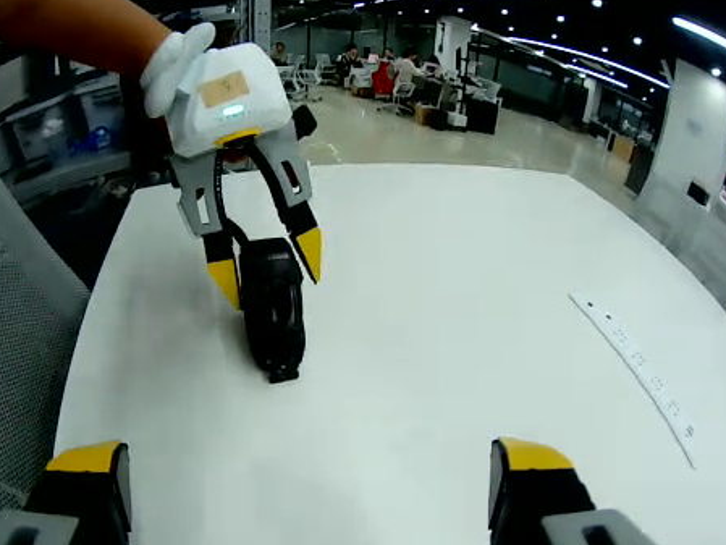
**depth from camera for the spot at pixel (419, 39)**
5.45 m

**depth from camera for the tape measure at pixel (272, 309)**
0.24 m

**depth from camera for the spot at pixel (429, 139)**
3.79 m

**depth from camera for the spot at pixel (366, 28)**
5.29 m

